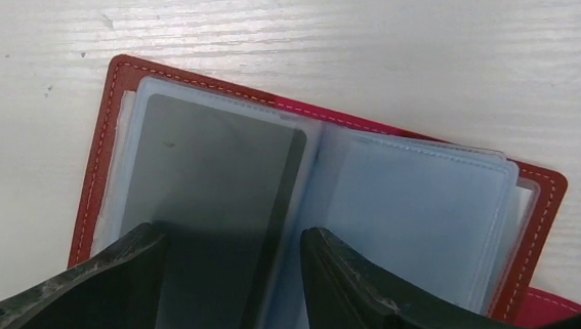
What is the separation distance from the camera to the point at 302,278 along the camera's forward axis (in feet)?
0.502

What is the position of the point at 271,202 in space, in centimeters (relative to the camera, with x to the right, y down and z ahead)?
(-0.7, 1.3, 14.8)

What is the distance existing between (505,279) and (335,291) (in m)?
0.082

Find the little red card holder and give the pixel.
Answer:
(422,211)

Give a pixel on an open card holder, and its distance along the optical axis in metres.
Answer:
(340, 186), 0.147 metres

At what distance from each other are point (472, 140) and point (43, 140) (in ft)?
0.496

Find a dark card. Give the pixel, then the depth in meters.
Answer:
(217, 175), 0.147 meters

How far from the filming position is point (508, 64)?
0.508 ft

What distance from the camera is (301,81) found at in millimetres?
153

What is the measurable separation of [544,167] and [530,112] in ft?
0.064

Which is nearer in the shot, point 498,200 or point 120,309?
point 120,309

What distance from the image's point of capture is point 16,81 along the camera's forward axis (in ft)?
0.489

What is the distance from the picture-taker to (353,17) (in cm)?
15.1

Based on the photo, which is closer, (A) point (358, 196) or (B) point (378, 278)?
(B) point (378, 278)

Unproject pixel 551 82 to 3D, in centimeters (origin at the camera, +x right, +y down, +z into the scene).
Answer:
(8.5, -2.7, 15.6)

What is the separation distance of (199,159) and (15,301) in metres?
0.078

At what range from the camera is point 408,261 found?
0.151 metres

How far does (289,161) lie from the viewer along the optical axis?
147 millimetres

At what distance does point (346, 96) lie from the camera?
0.506 feet
